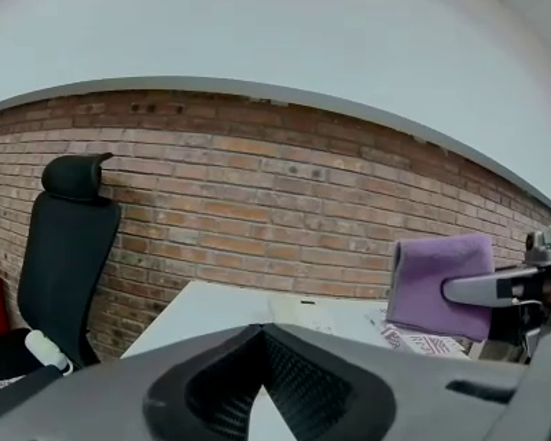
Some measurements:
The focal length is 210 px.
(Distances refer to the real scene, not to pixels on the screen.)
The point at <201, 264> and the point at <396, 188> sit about 811 millimeters from each other.
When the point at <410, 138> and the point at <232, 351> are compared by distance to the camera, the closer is the point at <232, 351>.
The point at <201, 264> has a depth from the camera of 710 millimeters.
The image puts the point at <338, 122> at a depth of 743 millimeters.
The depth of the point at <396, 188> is 780 millimeters.
